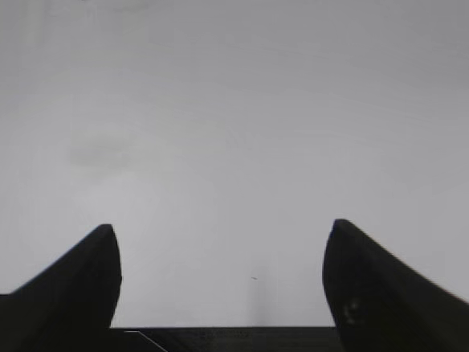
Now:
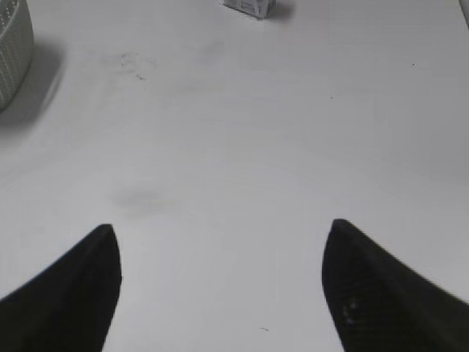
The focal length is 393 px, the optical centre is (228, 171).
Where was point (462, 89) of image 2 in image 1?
out of view
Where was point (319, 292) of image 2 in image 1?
[306, 234]
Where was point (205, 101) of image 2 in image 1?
[161, 19]
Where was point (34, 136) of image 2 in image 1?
out of view
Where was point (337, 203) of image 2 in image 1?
[322, 132]
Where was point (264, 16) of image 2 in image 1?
out of view
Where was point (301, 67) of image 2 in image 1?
out of view
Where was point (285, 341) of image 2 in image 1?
[273, 289]
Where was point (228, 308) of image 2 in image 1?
[212, 262]
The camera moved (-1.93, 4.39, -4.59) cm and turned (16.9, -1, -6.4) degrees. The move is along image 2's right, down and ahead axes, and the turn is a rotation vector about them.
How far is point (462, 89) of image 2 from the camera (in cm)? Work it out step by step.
Match in image 1: out of view, so can't triangulate
Depth ≈ 45.1 cm
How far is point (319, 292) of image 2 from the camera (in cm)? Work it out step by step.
Match in image 1: (306, 234)
Lens distortion: small
Corrected for the turn = (306, 234) rotated by (-16.9, 1, 6.4) degrees = (306, 373)
Disparity in y = 373 - 292 = 81 px
Pixels from centre = 373 - 171 = 202 px
Depth = (focal length × move down - pixels from centre × move ahead) / disparity = (393 × 4.39 - 202 × (-4.59)) / 81 = (1725.27 - (-927.18)) / 81 = 2652.45 / 81 = 32.7 cm
